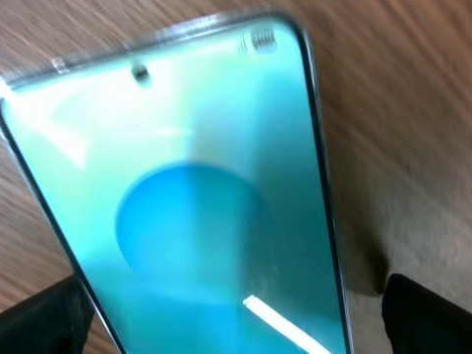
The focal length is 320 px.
In the camera picture, the jaws need to travel toward the phone located at (161, 130) by going up.
The left/right gap between the gripper fingers and the phone located at (161, 130) measures 1.9cm left.
